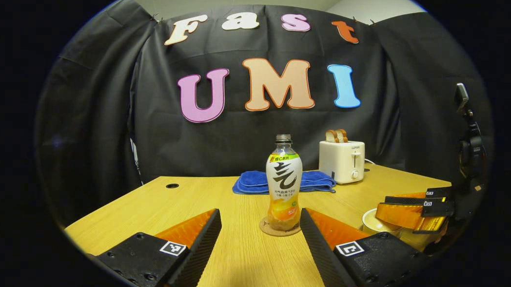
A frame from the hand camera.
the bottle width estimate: 54 millimetres
